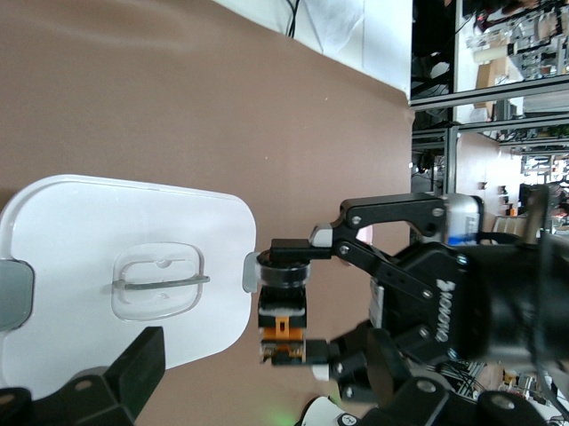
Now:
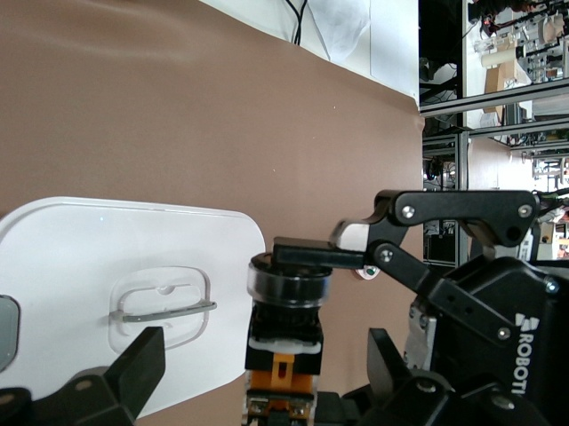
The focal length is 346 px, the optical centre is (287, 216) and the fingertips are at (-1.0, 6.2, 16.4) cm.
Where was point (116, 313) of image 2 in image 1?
[119, 282]
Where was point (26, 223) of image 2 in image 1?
[37, 198]
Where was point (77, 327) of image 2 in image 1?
[84, 292]
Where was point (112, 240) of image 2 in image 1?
[115, 215]
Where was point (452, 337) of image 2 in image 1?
[395, 298]
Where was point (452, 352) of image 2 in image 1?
[396, 308]
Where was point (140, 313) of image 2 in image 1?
[140, 283]
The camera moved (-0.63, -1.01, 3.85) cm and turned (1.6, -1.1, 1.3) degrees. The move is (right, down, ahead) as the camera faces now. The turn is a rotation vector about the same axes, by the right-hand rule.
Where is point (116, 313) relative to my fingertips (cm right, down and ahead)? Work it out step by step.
Same point in image 1: (119, 282)
Lens distortion: small
Corrected for the turn = (119, 282) rotated by (-1.6, 1.1, -1.3) degrees = (128, 295)
Parallax in y = 295 − 313 = -18 px
Pixels from centre = 295 − 216 = 79 px
Depth = (focal length × move down − pixels from centre × move ahead) ÷ parallax = (346 × (-1.01) − 79 × 3.85) ÷ (-18) = (-349.46 − 304.15) ÷ (-18) = -653.61 ÷ (-18) = 36.3 cm
Right of the camera ≈ -18.1 cm
Down from the camera ≈ 10.3 cm
From the fingertips = (right, down, depth) − fingertips = (-18.1, 10.3, 36.3) − (-1.0, 6.2, 16.4) = (-17.1, 4.1, 19.9) cm
Would closing now pinch that exact spot? no
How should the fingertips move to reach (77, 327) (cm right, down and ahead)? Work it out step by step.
Same point in image 1: (84, 292)
Lens distortion: small
Corrected for the turn = (84, 292) rotated by (-1.6, 1.1, -1.3) degrees = (93, 306)
Parallax in y = 306 − 327 = -21 px
Pixels from centre = 306 − 216 = 90 px
Depth = (focal length × move down − pixels from centre × move ahead) ÷ parallax = (346 × (-1.01) − 90 × 3.85) ÷ (-21) = (-349.46 − 346.5) ÷ (-21) = -695.96 ÷ (-21) = 33.1 cm
Right of the camera ≈ -20.3 cm
Down from the camera ≈ 10.7 cm
From the fingertips = (right, down, depth) − fingertips = (-20.3, 10.7, 33.1) − (-1.0, 6.2, 16.4) = (-19.3, 4.5, 16.7) cm
Would closing now pinch that exact spot? no
